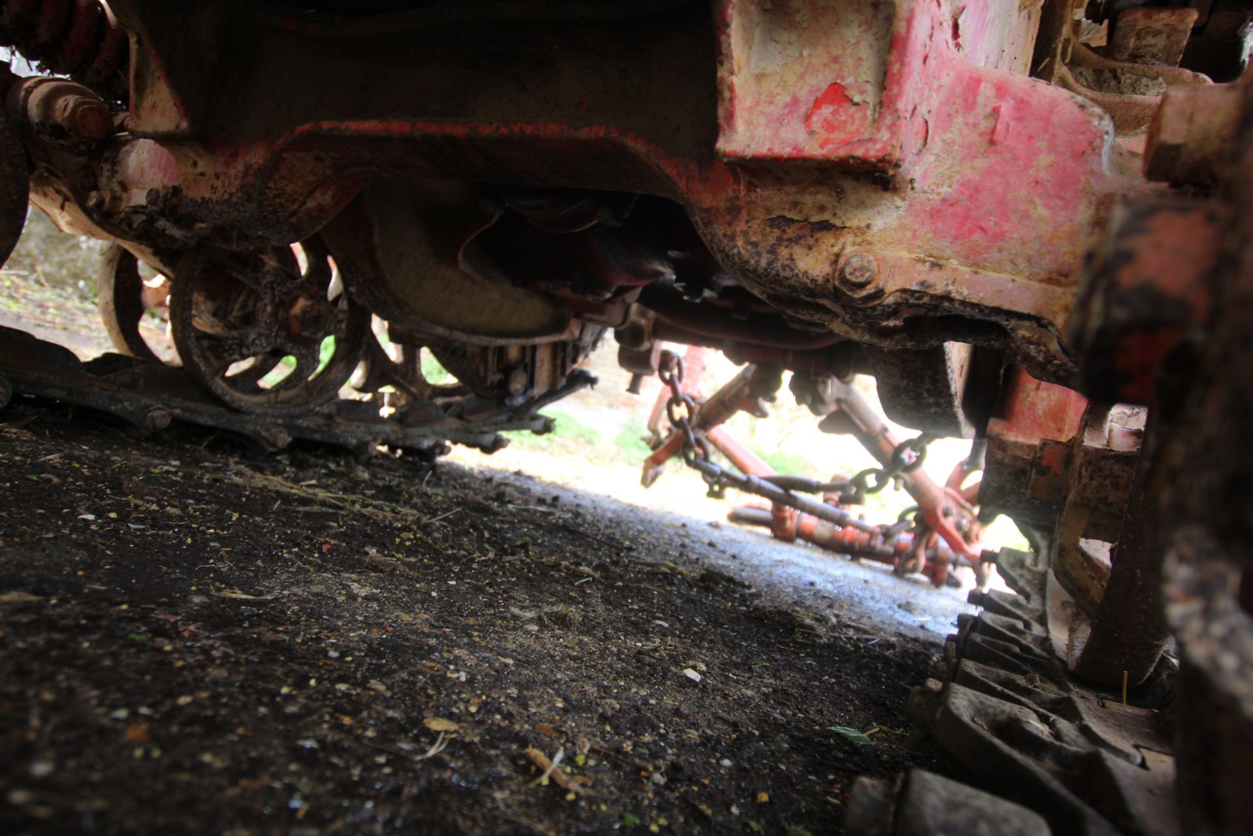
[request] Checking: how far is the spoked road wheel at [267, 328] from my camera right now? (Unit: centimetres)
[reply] From the lens, the spoked road wheel at [267, 328] is about 117.9 cm away.
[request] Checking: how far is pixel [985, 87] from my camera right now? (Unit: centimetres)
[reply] From the lens, pixel [985, 87] is about 65.2 cm away.
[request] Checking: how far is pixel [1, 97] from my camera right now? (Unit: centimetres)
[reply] From the lens, pixel [1, 97] is about 100.9 cm away.
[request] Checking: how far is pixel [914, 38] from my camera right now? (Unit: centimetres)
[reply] From the lens, pixel [914, 38] is about 62.2 cm away.
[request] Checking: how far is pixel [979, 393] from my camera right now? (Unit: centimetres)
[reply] From the lens, pixel [979, 393] is about 116.5 cm away.
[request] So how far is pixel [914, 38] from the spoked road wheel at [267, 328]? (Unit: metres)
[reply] The spoked road wheel at [267, 328] lies at a distance from pixel [914, 38] of about 0.875 m.
